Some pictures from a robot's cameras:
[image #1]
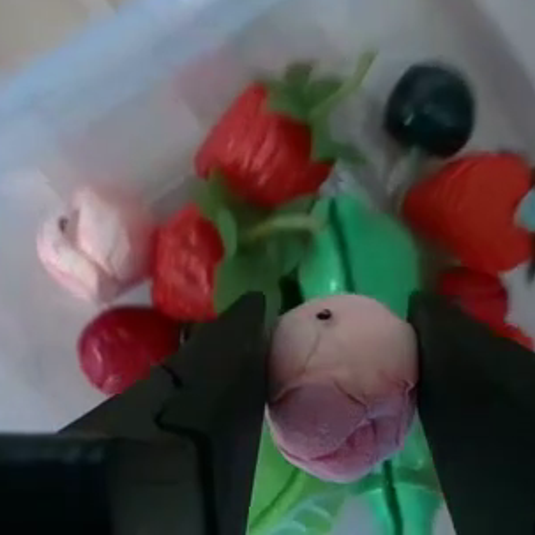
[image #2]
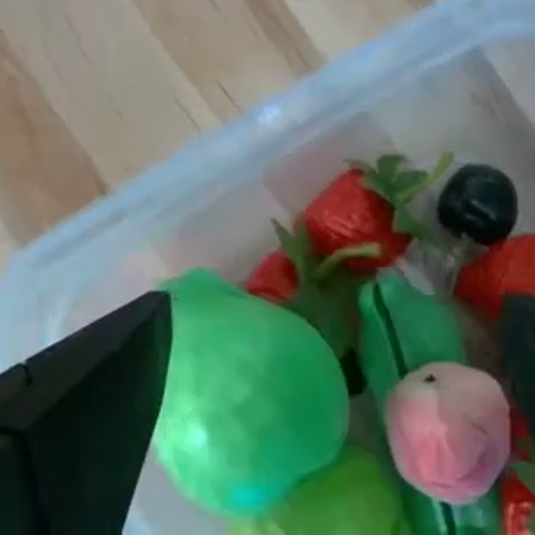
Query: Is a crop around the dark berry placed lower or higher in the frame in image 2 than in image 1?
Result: lower
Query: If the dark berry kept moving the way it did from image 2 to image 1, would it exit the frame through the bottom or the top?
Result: the top
